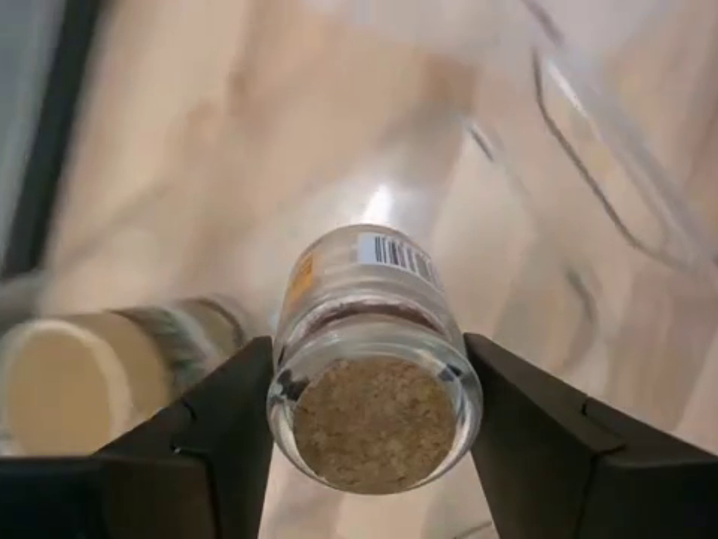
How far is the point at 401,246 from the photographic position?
115mm

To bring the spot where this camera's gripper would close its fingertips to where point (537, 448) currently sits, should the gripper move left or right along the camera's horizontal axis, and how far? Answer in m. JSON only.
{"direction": "right", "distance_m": 0.023}

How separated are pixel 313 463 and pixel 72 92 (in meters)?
0.30

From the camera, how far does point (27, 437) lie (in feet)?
0.55

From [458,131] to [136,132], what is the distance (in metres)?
0.19

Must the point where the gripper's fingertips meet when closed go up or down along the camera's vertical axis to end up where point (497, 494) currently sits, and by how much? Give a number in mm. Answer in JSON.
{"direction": "down", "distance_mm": 19}

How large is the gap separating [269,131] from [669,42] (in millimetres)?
193

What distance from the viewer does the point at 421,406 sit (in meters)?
0.09

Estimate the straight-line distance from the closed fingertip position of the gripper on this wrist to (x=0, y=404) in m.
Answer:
0.15

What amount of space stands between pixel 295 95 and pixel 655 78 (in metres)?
0.17

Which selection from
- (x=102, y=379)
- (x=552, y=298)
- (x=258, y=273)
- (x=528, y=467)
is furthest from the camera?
(x=258, y=273)

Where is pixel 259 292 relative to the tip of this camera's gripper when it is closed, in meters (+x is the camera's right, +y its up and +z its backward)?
(-0.059, 0.007, -0.157)

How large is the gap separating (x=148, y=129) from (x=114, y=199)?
0.05 metres

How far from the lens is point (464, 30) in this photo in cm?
24.1

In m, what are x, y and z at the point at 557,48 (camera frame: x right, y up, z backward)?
(0.092, 0.103, -0.233)

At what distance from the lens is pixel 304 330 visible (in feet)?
0.31

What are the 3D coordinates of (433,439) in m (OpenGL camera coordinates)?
(0.013, -0.031, -0.088)

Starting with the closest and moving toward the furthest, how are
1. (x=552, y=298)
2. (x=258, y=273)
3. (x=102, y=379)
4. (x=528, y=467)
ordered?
(x=528, y=467) → (x=102, y=379) → (x=552, y=298) → (x=258, y=273)

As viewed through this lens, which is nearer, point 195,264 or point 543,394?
point 543,394

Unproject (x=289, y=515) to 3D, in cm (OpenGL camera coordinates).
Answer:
(-3.9, -13.8, -26.7)

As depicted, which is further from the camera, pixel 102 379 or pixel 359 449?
pixel 102 379

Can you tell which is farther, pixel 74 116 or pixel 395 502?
pixel 74 116

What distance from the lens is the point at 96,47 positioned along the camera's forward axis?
28.5 cm

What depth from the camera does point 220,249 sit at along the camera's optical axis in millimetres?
271

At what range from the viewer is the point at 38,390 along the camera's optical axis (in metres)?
0.17

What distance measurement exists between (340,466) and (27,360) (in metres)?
0.14

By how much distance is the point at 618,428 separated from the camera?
0.07 m
